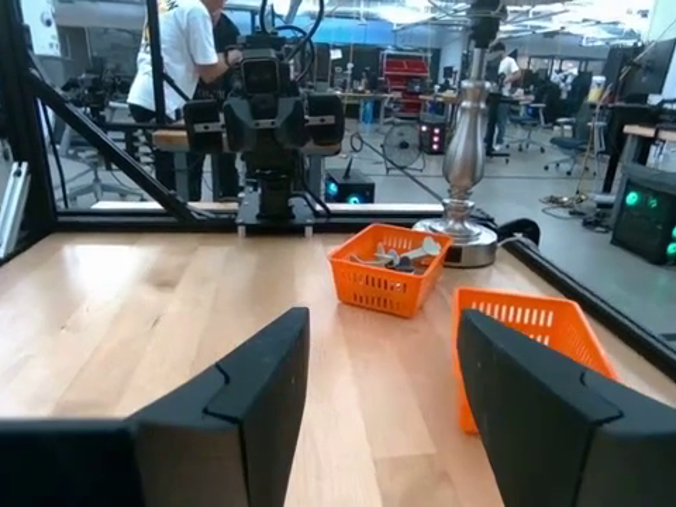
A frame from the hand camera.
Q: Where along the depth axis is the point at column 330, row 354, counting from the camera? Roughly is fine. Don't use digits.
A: Seventeen inches
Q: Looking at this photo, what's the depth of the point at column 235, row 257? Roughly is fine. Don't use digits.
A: Twenty-five inches
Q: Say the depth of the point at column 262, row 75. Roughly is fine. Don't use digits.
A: Twenty-two inches
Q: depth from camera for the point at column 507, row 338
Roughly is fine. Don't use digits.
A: Three inches
